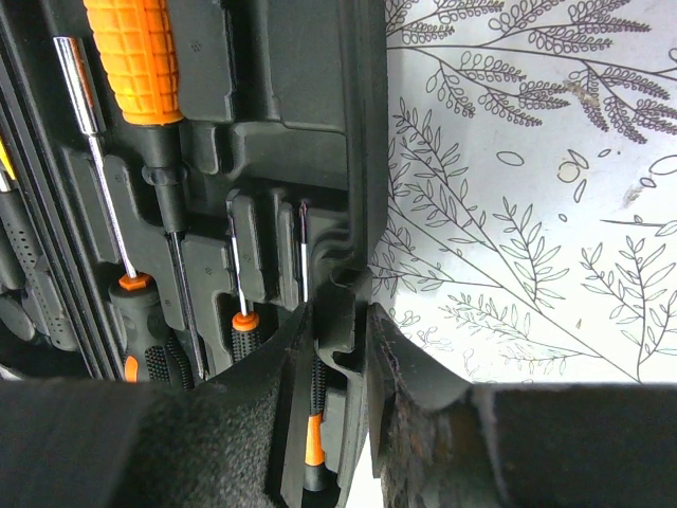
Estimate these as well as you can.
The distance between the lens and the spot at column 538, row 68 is 11.1 centimetres.
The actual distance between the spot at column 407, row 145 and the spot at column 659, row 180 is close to 7.1 centimetres.
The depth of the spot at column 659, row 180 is 11.0 centimetres.
